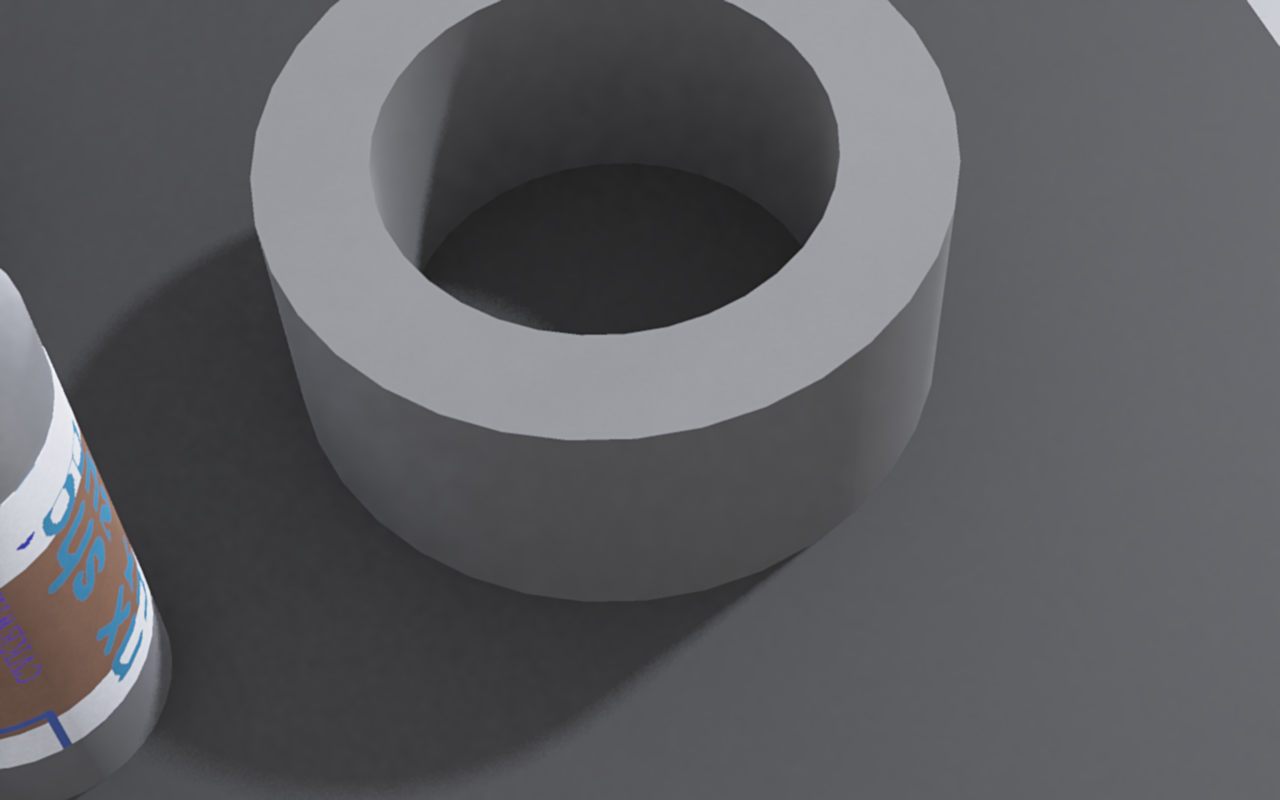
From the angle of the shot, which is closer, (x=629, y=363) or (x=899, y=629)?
(x=629, y=363)

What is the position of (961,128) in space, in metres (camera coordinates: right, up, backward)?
(0.061, 0.052, -0.415)

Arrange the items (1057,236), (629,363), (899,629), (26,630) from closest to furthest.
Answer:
(26,630)
(629,363)
(899,629)
(1057,236)

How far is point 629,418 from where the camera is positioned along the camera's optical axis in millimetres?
322

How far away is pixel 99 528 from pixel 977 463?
0.148 m

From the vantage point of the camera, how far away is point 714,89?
38.9 cm

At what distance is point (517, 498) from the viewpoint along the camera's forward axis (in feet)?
1.102

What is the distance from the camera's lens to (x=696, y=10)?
375 millimetres

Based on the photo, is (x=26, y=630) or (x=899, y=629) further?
(x=899, y=629)

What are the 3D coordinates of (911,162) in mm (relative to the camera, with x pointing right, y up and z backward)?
(43, 38, -348)

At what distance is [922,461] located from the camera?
37.3 cm

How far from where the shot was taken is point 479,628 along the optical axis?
0.357m

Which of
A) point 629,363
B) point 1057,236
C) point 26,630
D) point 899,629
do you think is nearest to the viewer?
point 26,630

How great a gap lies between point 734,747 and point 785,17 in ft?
0.400

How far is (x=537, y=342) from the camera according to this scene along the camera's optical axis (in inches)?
13.00

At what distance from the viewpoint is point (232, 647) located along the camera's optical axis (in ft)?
1.170

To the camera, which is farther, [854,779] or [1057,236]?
[1057,236]

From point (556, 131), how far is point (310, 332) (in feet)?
0.284

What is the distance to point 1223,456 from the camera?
37.1 centimetres

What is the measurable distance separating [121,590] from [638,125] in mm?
136

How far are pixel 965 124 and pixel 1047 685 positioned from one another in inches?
4.70

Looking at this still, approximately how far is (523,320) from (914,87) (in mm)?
83

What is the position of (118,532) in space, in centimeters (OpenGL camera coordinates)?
(-7.8, -2.0, -32.5)
